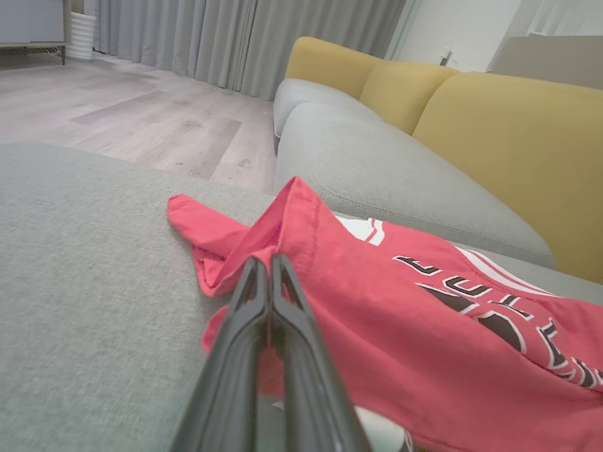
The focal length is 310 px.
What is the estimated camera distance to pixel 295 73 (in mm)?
2690

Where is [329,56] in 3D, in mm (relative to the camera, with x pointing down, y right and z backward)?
(-1381, 224, -2592)

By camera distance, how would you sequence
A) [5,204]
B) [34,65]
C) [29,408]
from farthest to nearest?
[34,65], [5,204], [29,408]

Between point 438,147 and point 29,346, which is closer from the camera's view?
point 29,346

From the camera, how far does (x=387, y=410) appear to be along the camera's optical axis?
0.434ft

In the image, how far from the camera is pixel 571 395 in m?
0.184

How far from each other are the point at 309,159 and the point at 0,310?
63.2 centimetres

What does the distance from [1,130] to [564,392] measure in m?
1.638

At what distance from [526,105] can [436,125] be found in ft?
1.504

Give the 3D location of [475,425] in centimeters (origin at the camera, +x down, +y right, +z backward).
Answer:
(9.6, 8.4, -14.9)

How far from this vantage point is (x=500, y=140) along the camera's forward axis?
1.014m

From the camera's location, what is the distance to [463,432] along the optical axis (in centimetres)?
14.4

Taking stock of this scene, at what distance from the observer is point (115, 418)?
0.117 meters

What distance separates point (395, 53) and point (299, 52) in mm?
1046

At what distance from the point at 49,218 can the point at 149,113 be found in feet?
6.055

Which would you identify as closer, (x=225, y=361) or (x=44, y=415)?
(x=225, y=361)

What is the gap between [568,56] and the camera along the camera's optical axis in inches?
49.21

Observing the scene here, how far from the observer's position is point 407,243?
32.2 cm

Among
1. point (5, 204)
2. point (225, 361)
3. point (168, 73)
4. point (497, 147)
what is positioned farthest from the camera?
point (168, 73)

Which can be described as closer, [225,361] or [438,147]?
[225,361]

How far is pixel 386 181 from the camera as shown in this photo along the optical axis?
64.0cm

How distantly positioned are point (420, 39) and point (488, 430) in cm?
306.7

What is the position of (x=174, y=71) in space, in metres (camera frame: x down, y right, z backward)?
(-1.696, -1.384, -3.275)
